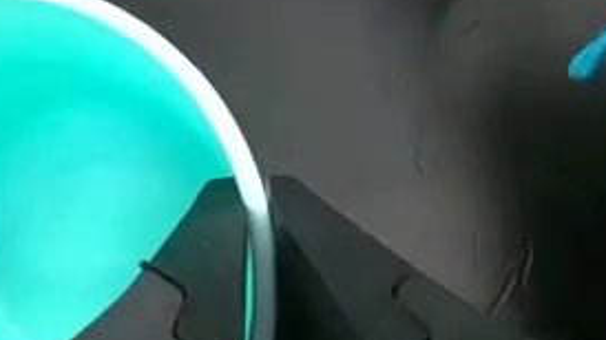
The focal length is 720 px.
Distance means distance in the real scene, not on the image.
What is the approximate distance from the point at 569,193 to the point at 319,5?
0.137 meters

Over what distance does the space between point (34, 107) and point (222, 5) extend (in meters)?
0.225

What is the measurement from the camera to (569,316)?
0.268m

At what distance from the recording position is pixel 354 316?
2.69 inches

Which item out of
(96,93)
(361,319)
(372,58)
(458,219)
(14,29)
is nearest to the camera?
(361,319)

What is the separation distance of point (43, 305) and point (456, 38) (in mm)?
242

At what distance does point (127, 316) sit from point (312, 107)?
0.833ft

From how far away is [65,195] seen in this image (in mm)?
144

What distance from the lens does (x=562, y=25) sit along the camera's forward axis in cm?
33.8

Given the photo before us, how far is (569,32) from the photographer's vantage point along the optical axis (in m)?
0.335

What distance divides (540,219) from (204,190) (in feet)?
0.701

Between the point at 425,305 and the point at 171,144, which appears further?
the point at 171,144

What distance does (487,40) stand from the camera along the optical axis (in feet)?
1.092

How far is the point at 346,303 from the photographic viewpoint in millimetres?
70

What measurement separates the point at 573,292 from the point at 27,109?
0.208 m

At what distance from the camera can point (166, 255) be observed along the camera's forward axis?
78mm

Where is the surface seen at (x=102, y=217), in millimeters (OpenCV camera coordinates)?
(-41, 10, 145)

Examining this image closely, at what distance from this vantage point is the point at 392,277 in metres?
0.076

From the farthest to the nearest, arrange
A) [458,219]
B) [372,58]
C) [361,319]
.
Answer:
[372,58] → [458,219] → [361,319]

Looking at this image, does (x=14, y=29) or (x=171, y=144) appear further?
(x=171, y=144)

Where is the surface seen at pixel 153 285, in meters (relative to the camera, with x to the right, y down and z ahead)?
(-0.015, 0.011, 0.071)

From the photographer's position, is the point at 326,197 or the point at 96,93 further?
the point at 326,197

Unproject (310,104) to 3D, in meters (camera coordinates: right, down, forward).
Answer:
(0.002, -0.029, 0.315)
